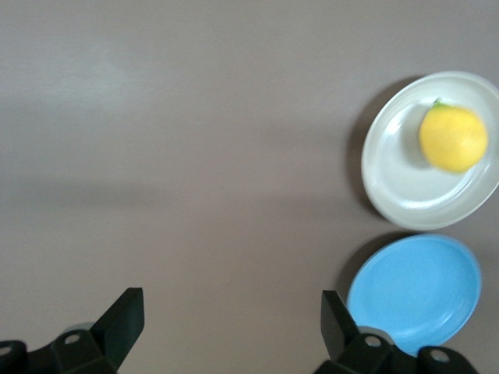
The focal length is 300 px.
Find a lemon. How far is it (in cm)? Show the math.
Position in the image: (453, 132)
Endpoints: (445, 170), (460, 107)
Span in pixels = √((460 - 445)² + (170 - 107)²) = 65 px
Physical span ≈ 7.2 cm
Depth = focal length · physical span / span in pixels = 300 · 7.2 / 65 = 33.2 cm
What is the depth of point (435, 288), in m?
0.448
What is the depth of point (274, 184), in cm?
39.8
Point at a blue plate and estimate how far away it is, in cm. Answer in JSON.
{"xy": [415, 291], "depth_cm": 44.7}
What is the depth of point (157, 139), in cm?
37.2
